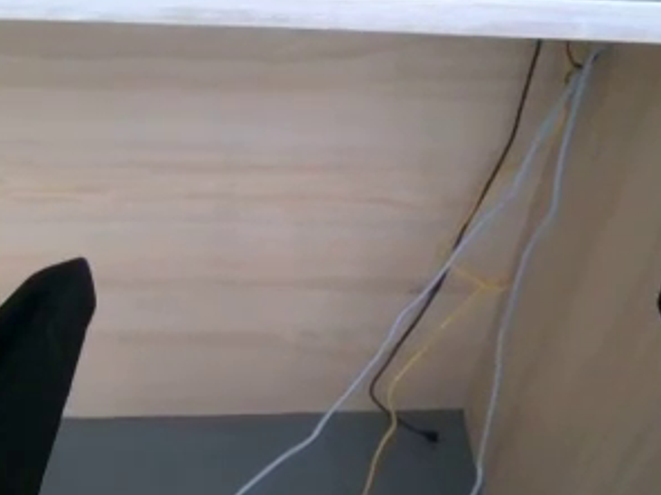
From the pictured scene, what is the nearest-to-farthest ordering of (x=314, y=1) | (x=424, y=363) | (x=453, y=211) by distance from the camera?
(x=314, y=1) → (x=453, y=211) → (x=424, y=363)

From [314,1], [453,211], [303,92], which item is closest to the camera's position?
[314,1]

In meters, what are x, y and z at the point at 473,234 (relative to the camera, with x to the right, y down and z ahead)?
(0.195, -0.013, 1.013)

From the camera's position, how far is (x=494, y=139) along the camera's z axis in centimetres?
92.8

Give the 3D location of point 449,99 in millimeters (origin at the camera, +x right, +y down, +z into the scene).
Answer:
(140, -167, 892)

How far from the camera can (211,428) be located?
3.983ft

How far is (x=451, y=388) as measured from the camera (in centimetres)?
124.5

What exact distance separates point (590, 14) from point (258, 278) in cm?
77.9

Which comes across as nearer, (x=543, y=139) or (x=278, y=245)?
(x=543, y=139)

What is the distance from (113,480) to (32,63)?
641 mm

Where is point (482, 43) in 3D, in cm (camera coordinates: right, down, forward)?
(17.0, -22.1, 85.5)

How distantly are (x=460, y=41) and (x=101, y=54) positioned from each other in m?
0.39

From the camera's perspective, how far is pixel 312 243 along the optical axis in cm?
101.5

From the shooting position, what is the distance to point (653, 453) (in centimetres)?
70.8

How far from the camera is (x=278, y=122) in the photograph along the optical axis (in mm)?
894

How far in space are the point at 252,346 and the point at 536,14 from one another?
0.89 m

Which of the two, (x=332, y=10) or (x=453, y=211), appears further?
(x=453, y=211)

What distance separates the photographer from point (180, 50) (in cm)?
83.0

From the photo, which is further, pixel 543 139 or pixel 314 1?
pixel 543 139

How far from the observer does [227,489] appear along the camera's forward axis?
1.14 meters

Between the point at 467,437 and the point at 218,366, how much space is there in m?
0.43

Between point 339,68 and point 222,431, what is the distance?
2.096 ft

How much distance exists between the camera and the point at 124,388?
1.17 metres
